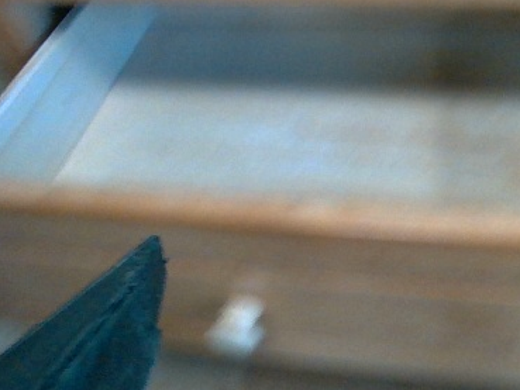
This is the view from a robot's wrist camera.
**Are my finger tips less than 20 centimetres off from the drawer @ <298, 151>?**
no

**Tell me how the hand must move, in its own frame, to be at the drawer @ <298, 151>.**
left 2.9 centimetres; down 14.3 centimetres; forward 25.7 centimetres

